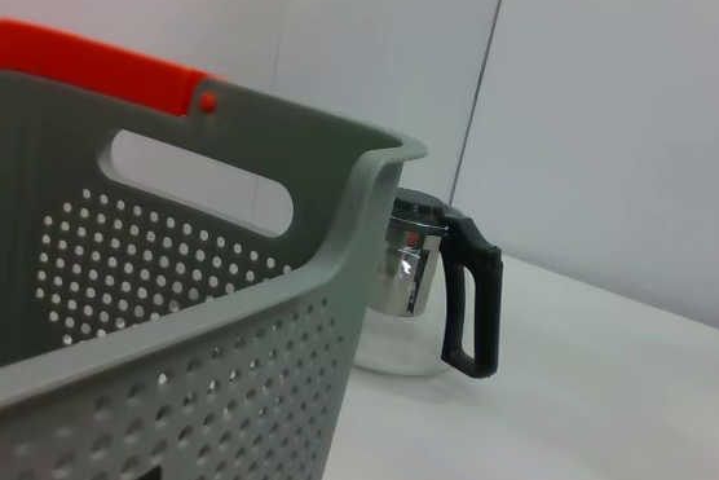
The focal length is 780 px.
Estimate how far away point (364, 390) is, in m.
0.535
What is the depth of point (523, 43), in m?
0.910
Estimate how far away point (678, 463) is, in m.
0.538
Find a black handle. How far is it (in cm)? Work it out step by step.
Location: (463, 249)
Opposite edges: (470, 219), (472, 376)
Apparent span = √((472 − 470)² + (376 − 219)²) = 157 px
Actual span ≈ 10.9 cm
Distance = focal length × actual span / apparent span = 780 × 10.9 / 157 = 54.2 cm
